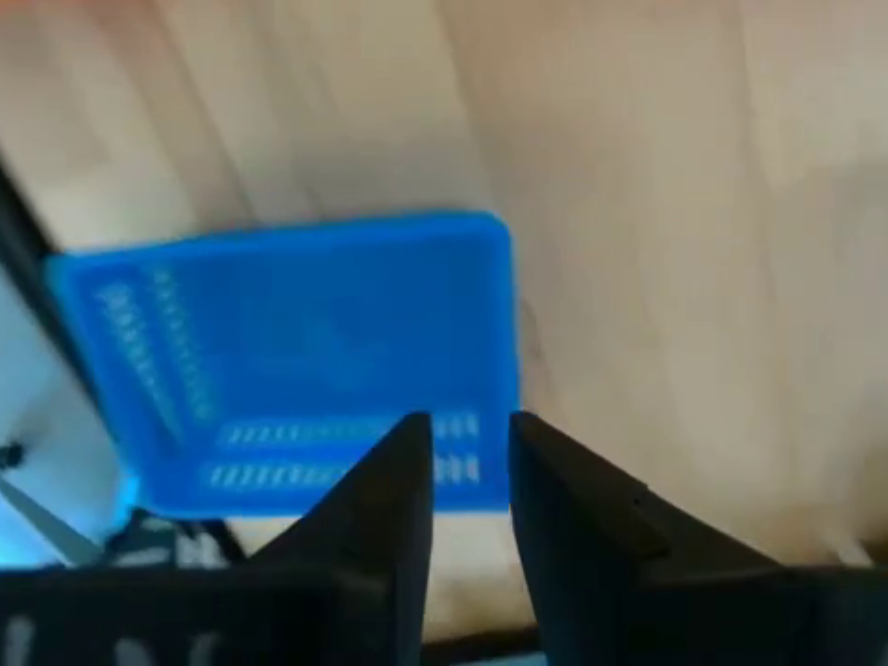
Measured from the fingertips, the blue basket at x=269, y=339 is 17.4 centimeters away.
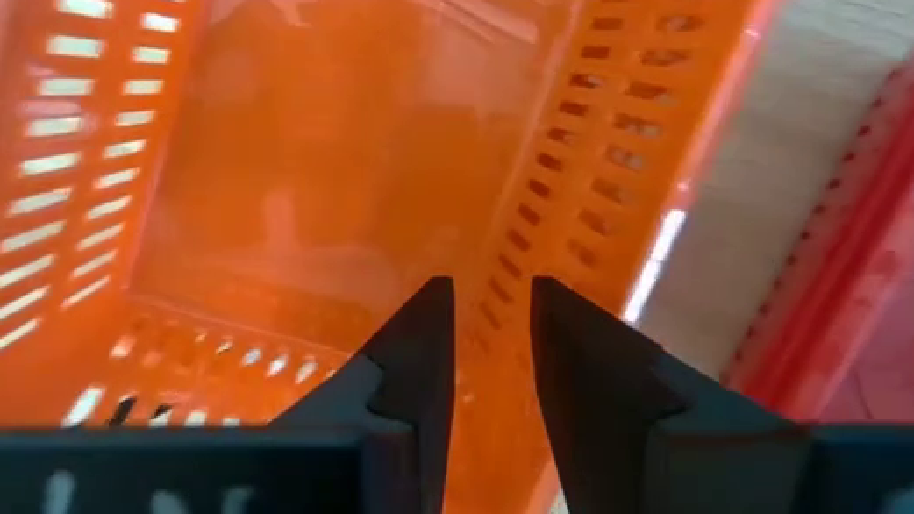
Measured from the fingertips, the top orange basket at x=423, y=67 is 8.6 centimeters away.
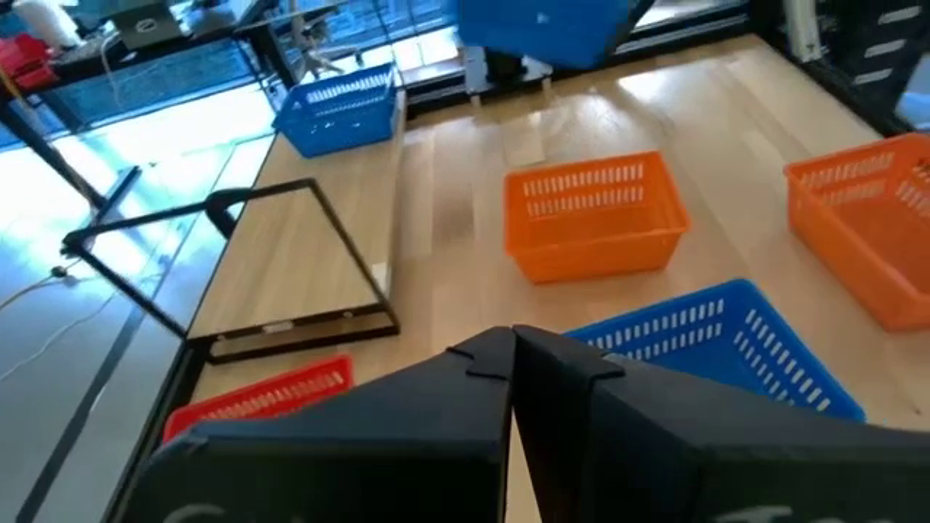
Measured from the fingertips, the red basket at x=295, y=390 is 33.9 centimeters away.
